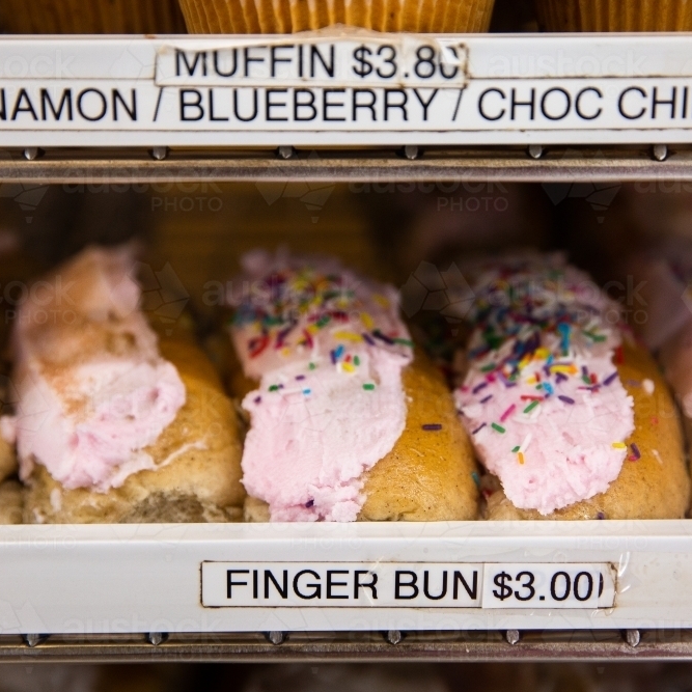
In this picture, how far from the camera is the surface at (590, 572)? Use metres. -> About 0.416 m.
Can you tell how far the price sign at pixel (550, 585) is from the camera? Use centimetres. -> About 41.6 cm.
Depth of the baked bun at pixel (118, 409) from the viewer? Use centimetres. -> About 44.6 cm.
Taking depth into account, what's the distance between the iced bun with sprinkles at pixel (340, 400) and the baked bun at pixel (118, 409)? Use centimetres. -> About 6.7 cm.
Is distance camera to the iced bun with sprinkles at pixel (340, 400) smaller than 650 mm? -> Yes.
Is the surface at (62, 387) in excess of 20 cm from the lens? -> Yes.
